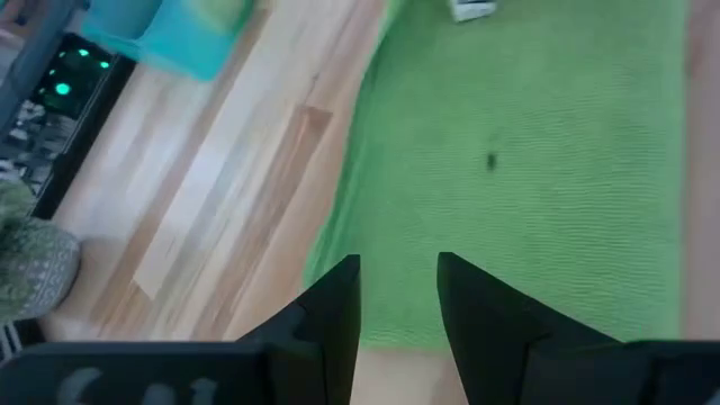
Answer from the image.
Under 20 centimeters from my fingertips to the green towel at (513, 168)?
Yes
